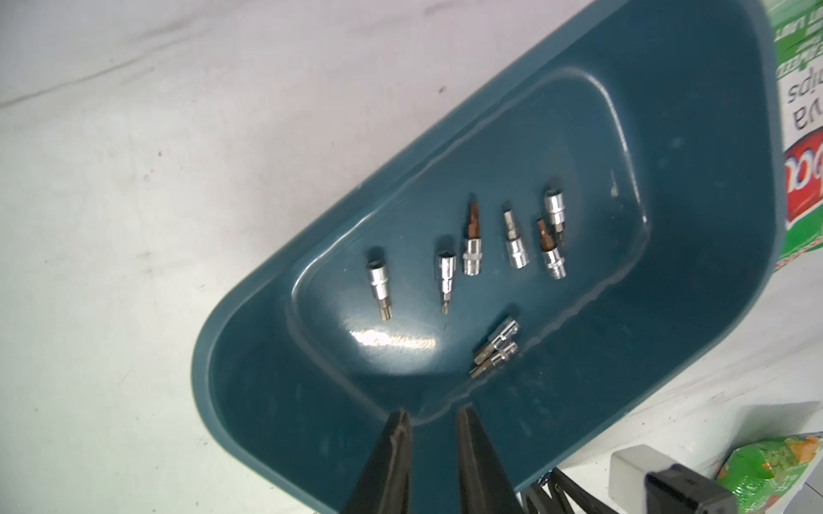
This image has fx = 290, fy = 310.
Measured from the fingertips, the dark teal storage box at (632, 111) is 180 mm away.
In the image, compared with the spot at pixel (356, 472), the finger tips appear higher.
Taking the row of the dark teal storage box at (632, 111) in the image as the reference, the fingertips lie below it.
